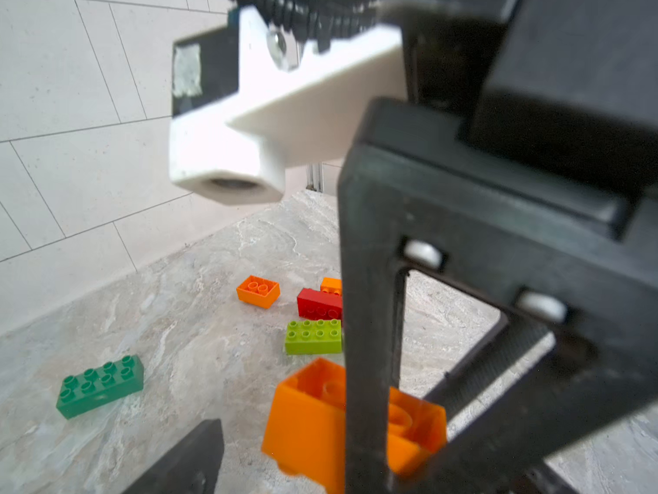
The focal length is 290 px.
(1) To stack the joined block at (105,384) on top of the built block at (258,291), which way across the picture must the joined block at (105,384) be moved, right or left?
1. left
2. right
Solution: 2
(2) If the joined block at (105,384) were pushed directly away from the built block at (258,291), would it move to the left or right in the image?
1. left
2. right
Solution: 1
